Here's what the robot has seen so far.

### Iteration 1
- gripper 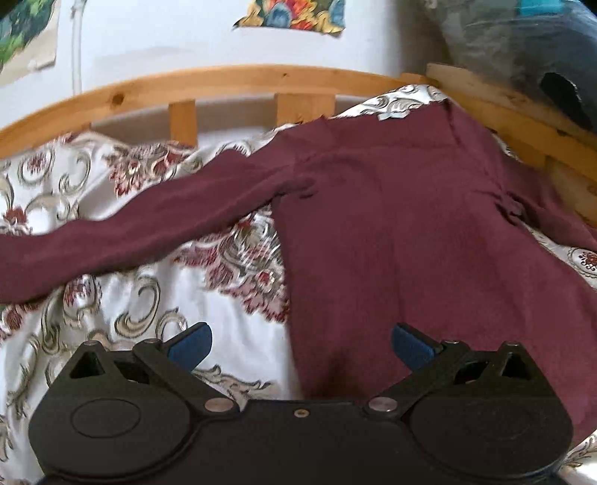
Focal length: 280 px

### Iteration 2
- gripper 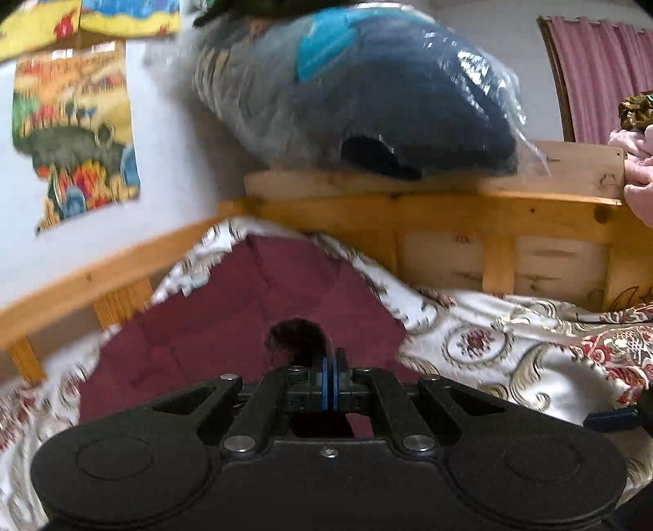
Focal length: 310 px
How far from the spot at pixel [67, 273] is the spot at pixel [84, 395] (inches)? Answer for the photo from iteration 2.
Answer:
9.7 in.
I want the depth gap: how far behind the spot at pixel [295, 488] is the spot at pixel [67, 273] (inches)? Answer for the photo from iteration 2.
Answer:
13.8 in.
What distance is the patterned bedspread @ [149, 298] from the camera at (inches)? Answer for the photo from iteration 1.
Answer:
9.1 in.
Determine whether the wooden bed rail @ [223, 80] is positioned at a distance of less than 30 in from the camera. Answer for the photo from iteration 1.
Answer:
Yep.
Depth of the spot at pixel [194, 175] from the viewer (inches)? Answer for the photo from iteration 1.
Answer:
13.1 in.
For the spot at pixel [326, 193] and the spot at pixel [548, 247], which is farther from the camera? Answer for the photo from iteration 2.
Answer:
The spot at pixel [326, 193].
